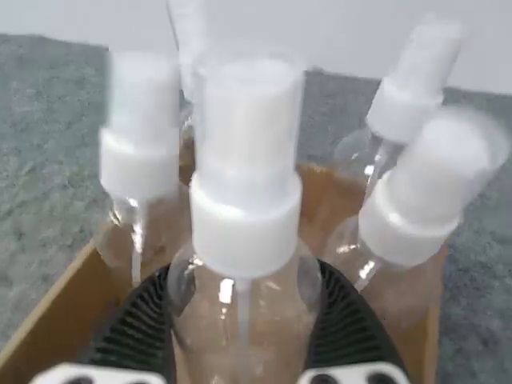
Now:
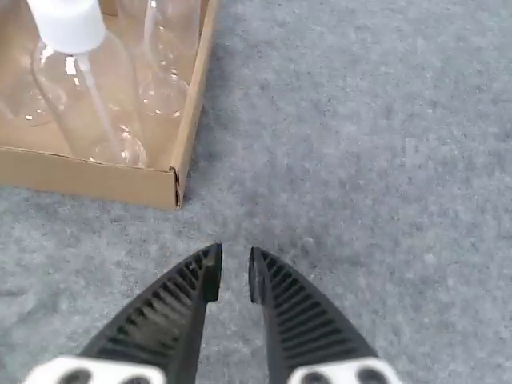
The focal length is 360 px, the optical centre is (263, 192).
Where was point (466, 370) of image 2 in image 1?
out of view
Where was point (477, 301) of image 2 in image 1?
out of view
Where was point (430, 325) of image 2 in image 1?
out of view
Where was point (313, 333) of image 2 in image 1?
on the gripper
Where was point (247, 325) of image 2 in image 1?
out of view
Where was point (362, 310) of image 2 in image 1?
out of view
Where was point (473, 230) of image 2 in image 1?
out of view
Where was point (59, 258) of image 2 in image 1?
out of view
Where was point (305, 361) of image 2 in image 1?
on the gripper
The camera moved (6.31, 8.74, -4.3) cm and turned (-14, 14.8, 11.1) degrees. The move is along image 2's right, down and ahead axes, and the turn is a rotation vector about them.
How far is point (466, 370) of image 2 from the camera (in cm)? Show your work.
Match in image 1: out of view, so can't triangulate
Depth by eye: about 21.4 cm
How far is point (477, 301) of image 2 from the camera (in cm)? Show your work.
Match in image 1: out of view, so can't triangulate
Depth by eye: about 23.2 cm
